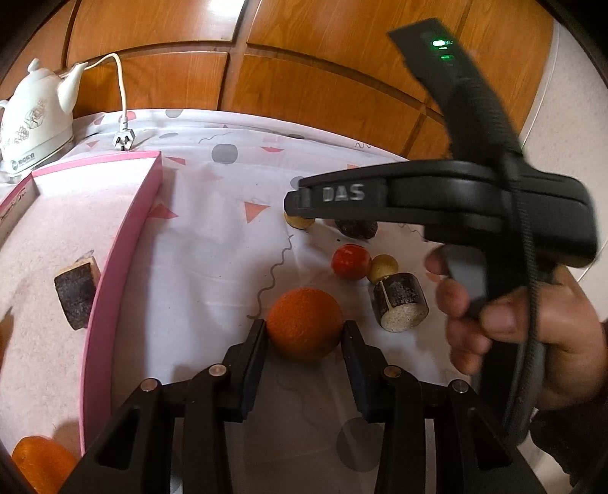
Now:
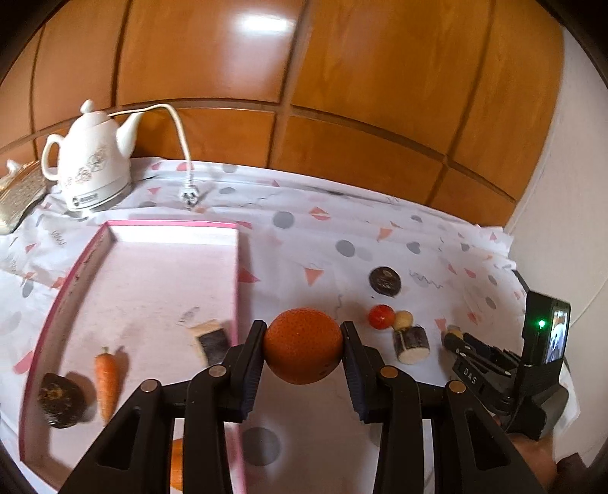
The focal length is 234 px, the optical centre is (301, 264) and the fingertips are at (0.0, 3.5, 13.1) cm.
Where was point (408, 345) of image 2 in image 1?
[394, 301]
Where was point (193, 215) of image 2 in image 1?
[117, 153]
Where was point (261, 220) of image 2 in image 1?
[197, 155]
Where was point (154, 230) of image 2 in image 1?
[73, 173]
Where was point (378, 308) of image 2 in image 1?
[345, 250]
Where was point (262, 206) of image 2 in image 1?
[203, 144]
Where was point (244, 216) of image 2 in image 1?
[177, 152]
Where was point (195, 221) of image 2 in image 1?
[113, 155]
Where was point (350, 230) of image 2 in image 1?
[310, 165]
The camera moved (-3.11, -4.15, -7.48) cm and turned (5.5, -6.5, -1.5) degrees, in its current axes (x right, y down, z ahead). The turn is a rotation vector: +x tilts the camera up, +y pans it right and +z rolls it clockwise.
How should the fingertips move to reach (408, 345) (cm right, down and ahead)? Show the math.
Same point in image 1: (394, 301)
Lens distortion: too large to triangulate
Estimated depth ≈ 19.9 cm
Right of the camera ≈ 10.3 cm
Down from the camera ≈ 7.8 cm
Offset = (right, down, depth) − fingertips = (10.3, 7.8, 19.9) − (0.0, 3.5, 13.1) = (10.3, 4.3, 6.8) cm
Would closing now pinch that exact spot? no
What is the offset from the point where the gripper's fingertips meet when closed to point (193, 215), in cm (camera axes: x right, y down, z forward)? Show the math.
Same point in image 1: (117, 153)
Lens distortion: too large to triangulate
Estimated depth ≈ 28.0 cm
Right of the camera ≈ -14.3 cm
Down from the camera ≈ -6.5 cm
Offset = (right, down, depth) − fingertips = (-14.3, -6.5, 28.0) − (0.0, 3.5, 13.1) = (-14.3, -10.0, 14.9) cm
Would closing now pinch that exact spot? no
